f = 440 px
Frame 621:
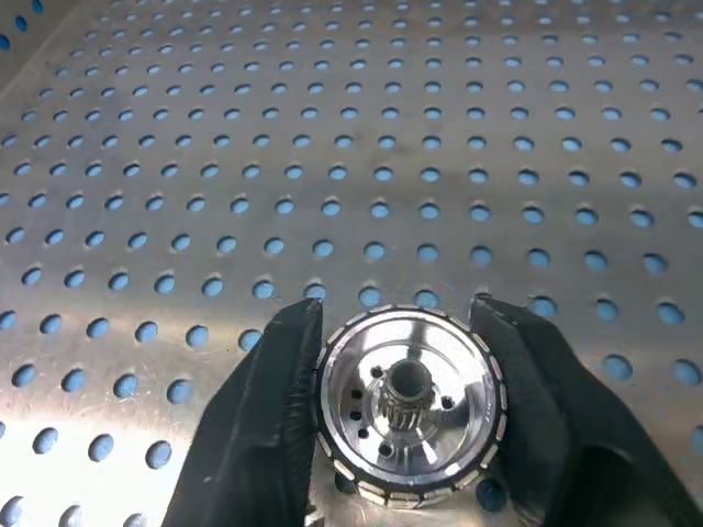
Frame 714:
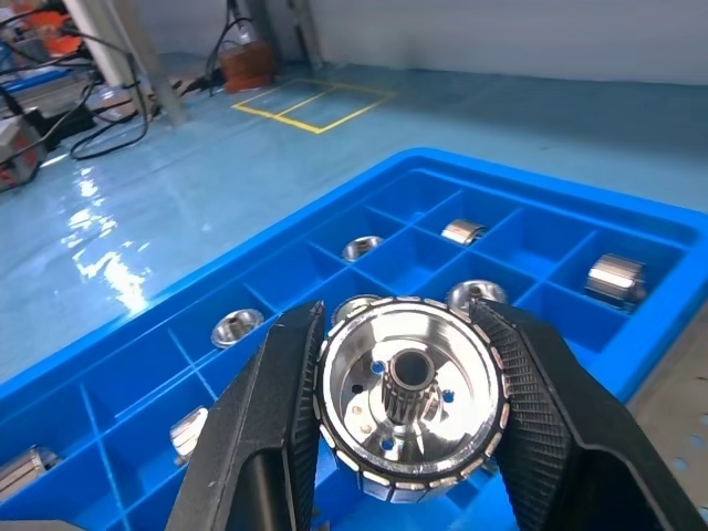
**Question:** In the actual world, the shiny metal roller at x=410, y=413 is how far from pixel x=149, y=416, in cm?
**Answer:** Approx. 19.3 cm.

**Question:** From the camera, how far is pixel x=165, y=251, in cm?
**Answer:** Approx. 46.0 cm.

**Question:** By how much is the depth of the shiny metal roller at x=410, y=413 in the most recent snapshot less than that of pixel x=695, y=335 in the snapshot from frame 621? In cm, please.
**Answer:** 4.3 cm.

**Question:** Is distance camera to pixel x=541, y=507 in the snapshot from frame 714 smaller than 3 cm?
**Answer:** No.

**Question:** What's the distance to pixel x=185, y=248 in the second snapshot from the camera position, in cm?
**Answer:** Approx. 46.0 cm.

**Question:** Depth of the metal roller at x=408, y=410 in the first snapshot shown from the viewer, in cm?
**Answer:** Approx. 8.0 cm.

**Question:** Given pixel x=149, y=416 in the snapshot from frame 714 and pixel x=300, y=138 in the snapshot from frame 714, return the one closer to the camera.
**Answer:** Pixel x=149, y=416 in the snapshot from frame 714.

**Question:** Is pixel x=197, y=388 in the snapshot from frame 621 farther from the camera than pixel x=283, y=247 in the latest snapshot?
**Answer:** No.

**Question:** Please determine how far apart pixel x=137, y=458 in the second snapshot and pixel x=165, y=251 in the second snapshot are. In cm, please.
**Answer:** Approx. 27.2 cm.

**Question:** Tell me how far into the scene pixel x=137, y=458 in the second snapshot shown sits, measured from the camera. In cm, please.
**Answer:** Approx. 22.8 cm.

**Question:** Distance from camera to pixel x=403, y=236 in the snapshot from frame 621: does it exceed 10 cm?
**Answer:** Yes.

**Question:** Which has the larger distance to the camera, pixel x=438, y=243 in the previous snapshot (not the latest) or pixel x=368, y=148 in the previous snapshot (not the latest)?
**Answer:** Pixel x=368, y=148 in the previous snapshot (not the latest).

